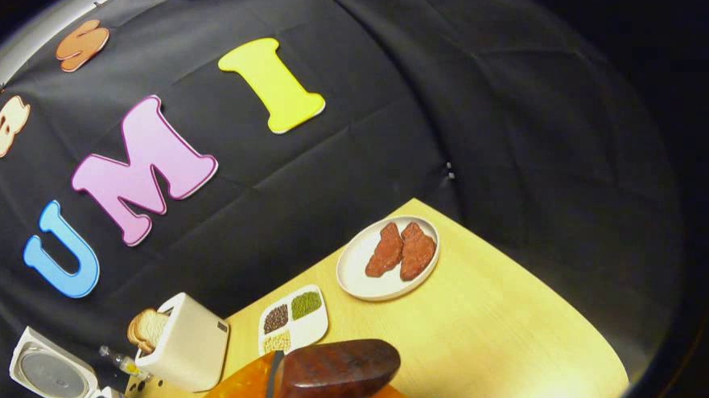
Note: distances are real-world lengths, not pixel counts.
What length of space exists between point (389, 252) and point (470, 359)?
0.870 ft

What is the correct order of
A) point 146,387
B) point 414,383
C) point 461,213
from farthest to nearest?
point 461,213, point 146,387, point 414,383

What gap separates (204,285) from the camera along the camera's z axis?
586mm

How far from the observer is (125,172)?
0.450m

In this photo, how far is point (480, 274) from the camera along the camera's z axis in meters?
0.341

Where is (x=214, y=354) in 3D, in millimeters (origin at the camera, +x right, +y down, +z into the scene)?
(-276, 361, 377)

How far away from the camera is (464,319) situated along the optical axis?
28.9cm

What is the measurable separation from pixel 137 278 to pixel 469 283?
0.807 m

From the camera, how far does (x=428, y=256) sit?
0.404m

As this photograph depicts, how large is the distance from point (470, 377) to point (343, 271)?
32.2 cm

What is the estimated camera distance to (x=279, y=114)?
58.1 cm

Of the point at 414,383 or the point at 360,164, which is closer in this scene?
the point at 414,383

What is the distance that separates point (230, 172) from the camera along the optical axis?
1.849 feet

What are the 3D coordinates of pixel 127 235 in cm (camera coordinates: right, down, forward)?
(-58.8, 8.3, 47.5)

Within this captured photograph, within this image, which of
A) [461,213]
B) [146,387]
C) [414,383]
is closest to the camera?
[414,383]

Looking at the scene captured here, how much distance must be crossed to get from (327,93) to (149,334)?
743 millimetres

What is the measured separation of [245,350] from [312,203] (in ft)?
1.439

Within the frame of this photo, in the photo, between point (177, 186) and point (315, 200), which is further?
point (315, 200)

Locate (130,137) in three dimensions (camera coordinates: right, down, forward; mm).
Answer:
(-524, -209, 439)

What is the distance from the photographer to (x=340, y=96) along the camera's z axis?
632mm

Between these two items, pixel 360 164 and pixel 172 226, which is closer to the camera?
pixel 172 226

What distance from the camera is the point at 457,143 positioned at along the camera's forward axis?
716 mm

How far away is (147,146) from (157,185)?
0.385ft
